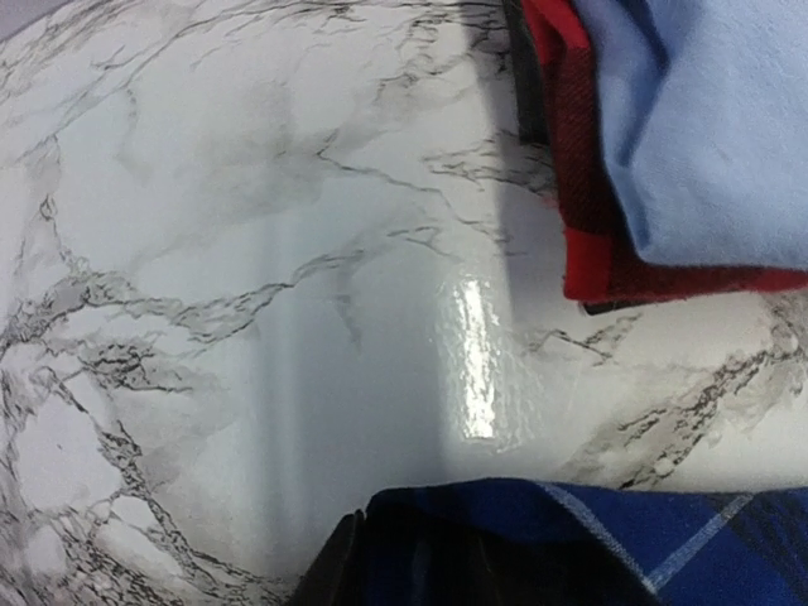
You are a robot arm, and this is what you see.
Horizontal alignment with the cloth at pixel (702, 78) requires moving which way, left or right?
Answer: right
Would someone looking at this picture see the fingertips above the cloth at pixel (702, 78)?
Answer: no
